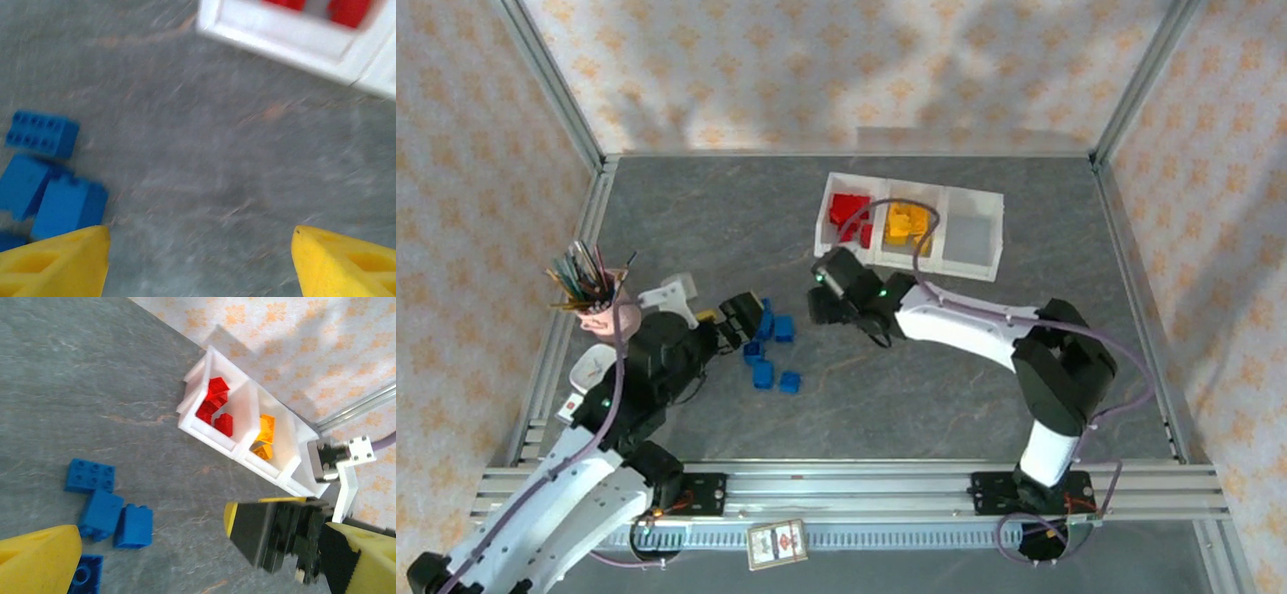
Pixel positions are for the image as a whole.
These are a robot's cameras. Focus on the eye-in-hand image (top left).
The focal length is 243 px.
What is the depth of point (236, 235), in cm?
17.8
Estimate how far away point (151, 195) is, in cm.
19.2
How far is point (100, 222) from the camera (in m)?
0.193
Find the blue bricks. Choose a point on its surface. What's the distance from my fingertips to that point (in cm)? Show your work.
Where the fingertips would meet: at (201, 237), depth ≈ 9.3 cm
Blue bricks: at (62, 204), depth ≈ 16.7 cm
Ahead = object depth - fingertip depth = 16.7 - 9.3 = 7.4 cm
Right of the fingertips ≈ -9.7 cm
Down from the fingertips ≈ 0.5 cm
Total distance = √(ahead² + right² + down²) = √(7.4² + (-9.7)² + 0.5²) = 12.2 cm
